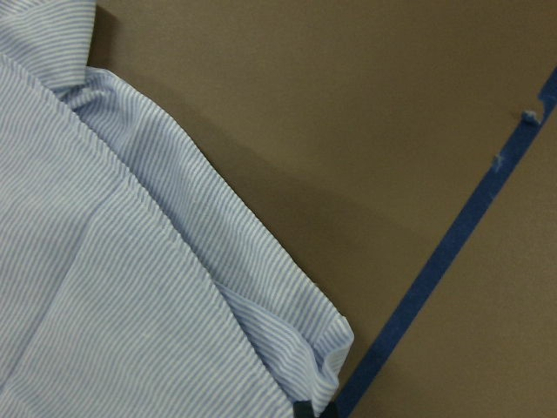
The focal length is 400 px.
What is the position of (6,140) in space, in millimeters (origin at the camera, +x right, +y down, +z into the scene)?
(-138, -34, 202)

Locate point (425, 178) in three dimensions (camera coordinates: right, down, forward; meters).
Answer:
(0.071, -0.014, 0.197)

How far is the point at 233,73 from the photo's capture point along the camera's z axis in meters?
0.21

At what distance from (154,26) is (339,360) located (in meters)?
0.19

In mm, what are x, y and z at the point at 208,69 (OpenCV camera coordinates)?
(-37, -71, 208)

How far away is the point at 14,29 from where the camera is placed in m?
0.21

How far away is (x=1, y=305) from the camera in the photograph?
191 mm

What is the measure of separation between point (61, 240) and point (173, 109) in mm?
84

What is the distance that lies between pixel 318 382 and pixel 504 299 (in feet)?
0.34

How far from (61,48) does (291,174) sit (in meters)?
0.14

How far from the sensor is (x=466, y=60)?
0.642 feet

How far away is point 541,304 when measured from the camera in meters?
0.19

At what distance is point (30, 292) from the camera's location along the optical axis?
0.19 meters

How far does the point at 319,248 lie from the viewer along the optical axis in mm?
201

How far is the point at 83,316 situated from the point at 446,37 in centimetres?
21.6

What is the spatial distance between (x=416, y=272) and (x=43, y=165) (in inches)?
7.48

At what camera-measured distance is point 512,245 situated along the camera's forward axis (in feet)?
0.63

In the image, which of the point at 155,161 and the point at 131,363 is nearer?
the point at 131,363

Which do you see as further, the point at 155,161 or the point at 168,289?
the point at 155,161

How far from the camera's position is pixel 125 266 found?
18.0 cm
